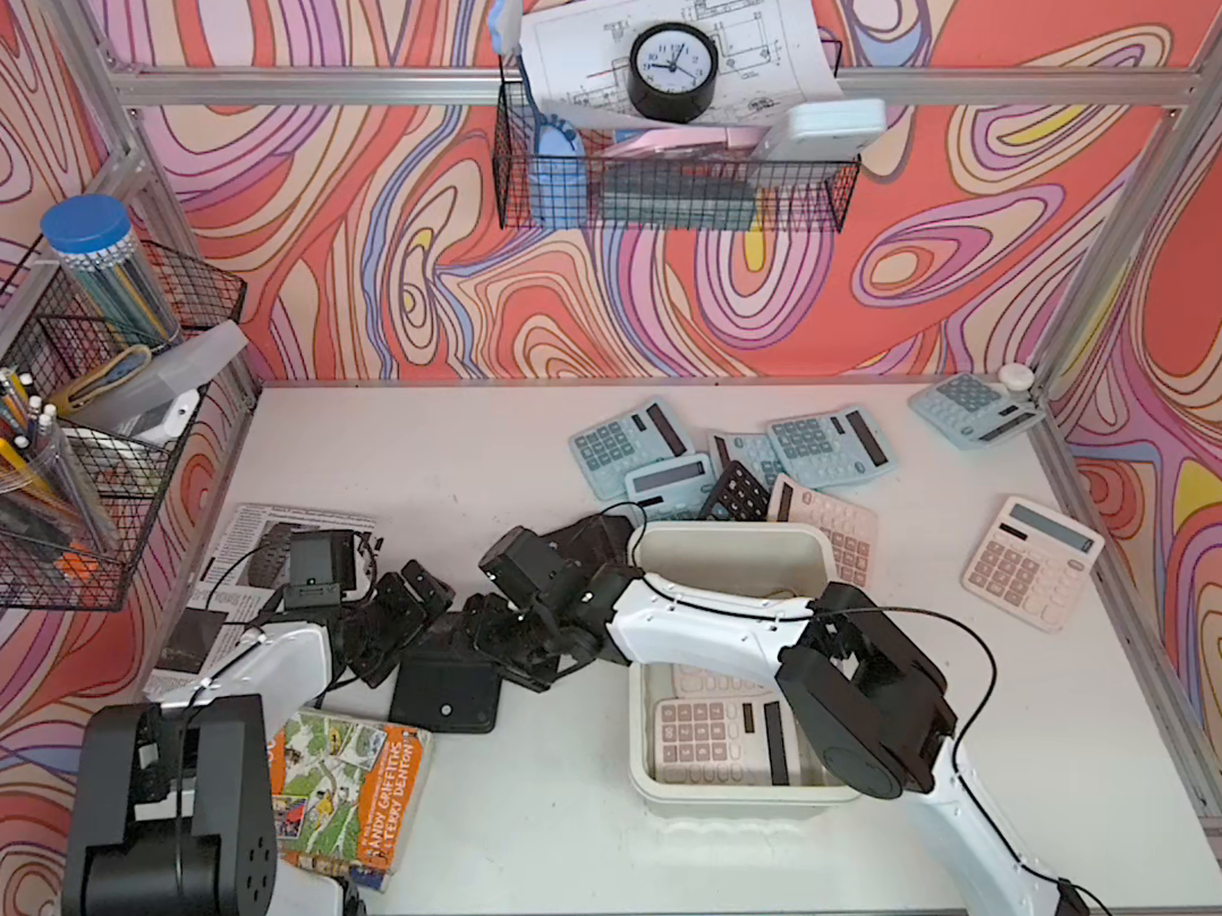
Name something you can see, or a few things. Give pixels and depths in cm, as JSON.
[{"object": "blue calculator far corner", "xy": [966, 408], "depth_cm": 117.0}, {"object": "grey stapler in basket", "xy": [160, 401], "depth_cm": 73.4}, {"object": "blue calculator", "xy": [610, 450], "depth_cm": 113.1}, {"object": "white box in basket", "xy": [843, 125], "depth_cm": 72.3}, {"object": "blue lid pencil jar", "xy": [93, 231], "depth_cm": 70.1}, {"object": "black calculator under pile", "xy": [743, 493], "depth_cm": 102.4}]
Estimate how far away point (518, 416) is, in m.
1.24
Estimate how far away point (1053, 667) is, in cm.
95.7
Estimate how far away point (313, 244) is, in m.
1.08
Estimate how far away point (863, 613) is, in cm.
58.5
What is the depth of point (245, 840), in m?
0.45
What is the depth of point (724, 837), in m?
0.83
